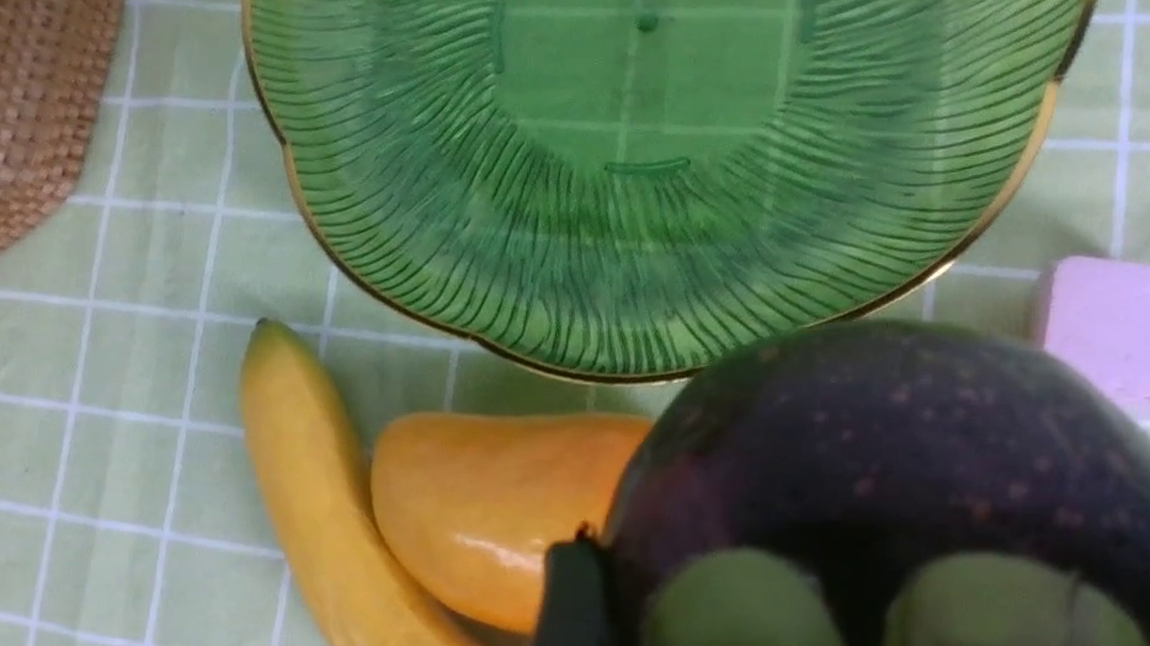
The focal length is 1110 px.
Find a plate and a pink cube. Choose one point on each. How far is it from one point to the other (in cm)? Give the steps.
Plate: pixel (661, 110), depth ≈ 37.3 cm
Pink cube: pixel (1116, 319), depth ≈ 28.9 cm
Gap across the image ≈ 12.5 cm
Depth gap = 37.3 − 28.9 = 8.4 cm
Straight-line distance = √(gap across the image² + depth gap²) = √(12.5² + 8.4²) = 15.1 cm
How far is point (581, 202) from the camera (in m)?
0.375
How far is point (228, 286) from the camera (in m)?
0.416
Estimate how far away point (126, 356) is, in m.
0.424
